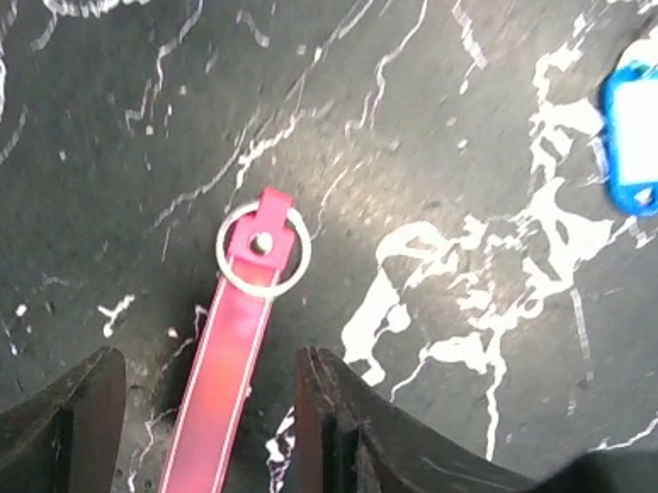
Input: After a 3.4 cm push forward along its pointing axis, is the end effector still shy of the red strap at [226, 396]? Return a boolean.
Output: false
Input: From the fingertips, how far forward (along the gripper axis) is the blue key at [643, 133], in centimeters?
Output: 8.4 cm
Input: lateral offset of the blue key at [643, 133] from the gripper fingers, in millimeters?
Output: right 135 mm
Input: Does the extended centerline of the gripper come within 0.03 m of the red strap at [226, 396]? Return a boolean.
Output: false
